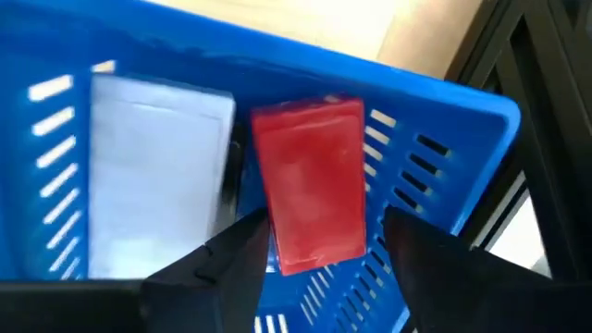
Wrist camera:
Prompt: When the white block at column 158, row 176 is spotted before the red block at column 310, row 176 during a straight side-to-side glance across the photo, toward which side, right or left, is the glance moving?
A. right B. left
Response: A.

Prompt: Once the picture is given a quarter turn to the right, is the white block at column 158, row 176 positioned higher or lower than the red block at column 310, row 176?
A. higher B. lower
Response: A.

